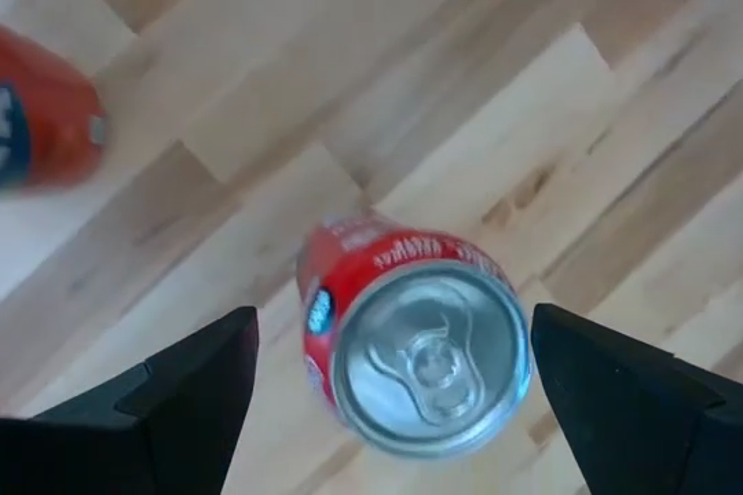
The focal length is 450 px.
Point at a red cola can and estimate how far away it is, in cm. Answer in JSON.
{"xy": [417, 345], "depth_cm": 11.6}
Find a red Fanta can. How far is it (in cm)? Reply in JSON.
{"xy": [8, 114], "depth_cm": 13.5}
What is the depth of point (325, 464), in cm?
25.2
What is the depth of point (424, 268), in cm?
11.1
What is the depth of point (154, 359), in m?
0.077
